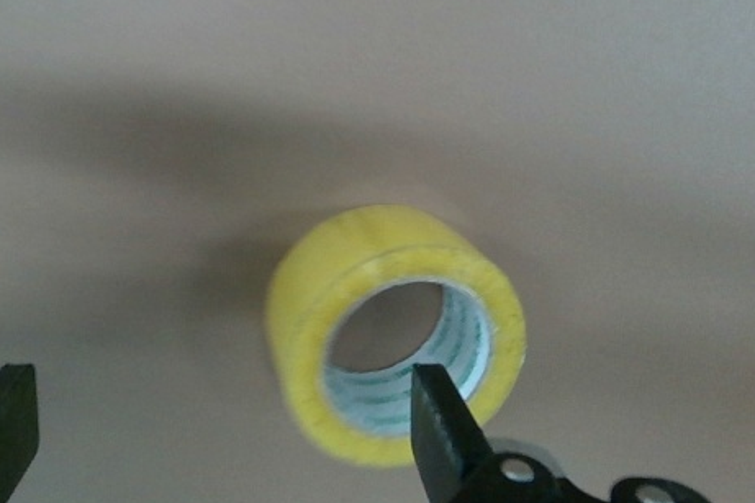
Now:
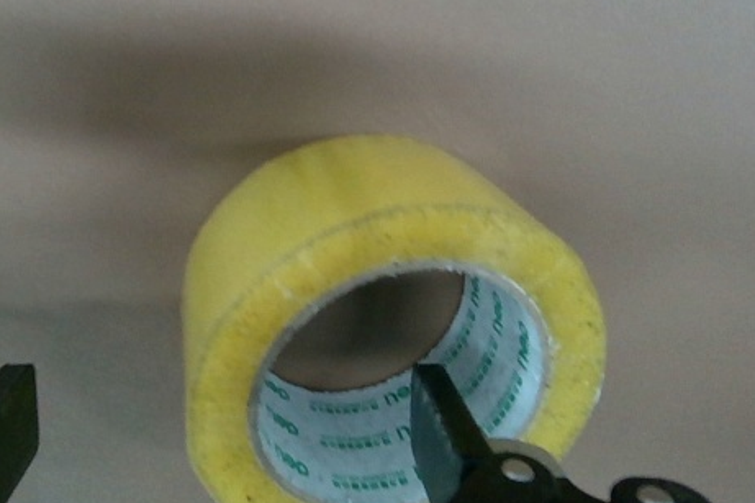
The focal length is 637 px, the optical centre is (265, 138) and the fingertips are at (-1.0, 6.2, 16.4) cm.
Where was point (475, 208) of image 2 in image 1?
[446, 247]
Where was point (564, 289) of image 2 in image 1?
[498, 294]
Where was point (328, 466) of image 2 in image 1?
[362, 410]
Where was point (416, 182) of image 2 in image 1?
[412, 232]
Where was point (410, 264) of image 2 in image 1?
[411, 278]
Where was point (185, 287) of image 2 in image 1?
[272, 300]
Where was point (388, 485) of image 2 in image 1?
[397, 423]
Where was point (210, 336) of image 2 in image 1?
[301, 320]
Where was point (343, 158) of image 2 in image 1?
[368, 218]
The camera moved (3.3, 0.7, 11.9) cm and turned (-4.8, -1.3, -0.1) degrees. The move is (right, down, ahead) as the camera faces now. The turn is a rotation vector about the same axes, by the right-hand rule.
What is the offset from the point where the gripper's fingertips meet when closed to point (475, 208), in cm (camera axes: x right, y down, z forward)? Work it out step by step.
Same point in image 1: (446, 247)
Lens distortion: small
Corrected for the turn = (446, 247) rotated by (4.8, 1.3, 0.1) degrees = (460, 194)
Shift in x = 460 − 475 = -15 px
Pixels from centre = 460 − 265 = 195 px
Depth = (focal length × move right − pixels from centre × move ahead) / shift = (637 × 3.3 − 195 × 11.9) / (-15) = (2102.1 − 2320.5) / (-15) = -218.4 / (-15) = 14.6 cm
Right of the camera = (x − centre x) × depth / focal length = (475 − 265) × 14.6 / 637 = 4.8 cm
Down from the camera = (y − centre y) × depth / focal length = (208 − 138) × 14.6 / 637 = 1.6 cm
From the fingertips = (right, down, depth) − fingertips = (4.8, 1.6, 14.6) − (-1.0, 6.2, 16.4) = (5.8, -4.6, -1.8) cm
If I closed now, would that point be between the fingertips? no
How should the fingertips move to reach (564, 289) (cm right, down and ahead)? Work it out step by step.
Same point in image 1: (498, 294)
Lens distortion: small
Corrected for the turn = (498, 294) rotated by (4.8, 1.3, 0.1) degrees = (510, 240)
Shift in x = 510 − 564 = -54 px
Pixels from centre = 510 − 265 = 245 px
Depth = (focal length × move right − pixels from centre × move ahead) / shift = (637 × 3.3 − 245 × 11.9) / (-54) = (2102.1 − 2915.5) / (-54) = -813.4 / (-54) = 15.1 cm
Right of the camera = (x − centre x) × depth / focal length = (564 − 265) × 15.1 / 637 = 7.1 cm
Down from the camera = (y − centre y) × depth / focal length = (289 − 138) × 15.1 / 637 = 3.6 cm
From the fingertips = (right, down, depth) − fingertips = (7.1, 3.6, 15.1) − (-1.0, 6.2, 16.4) = (8.1, -2.6, -1.3) cm
If I closed now, would that point be between the fingertips? no
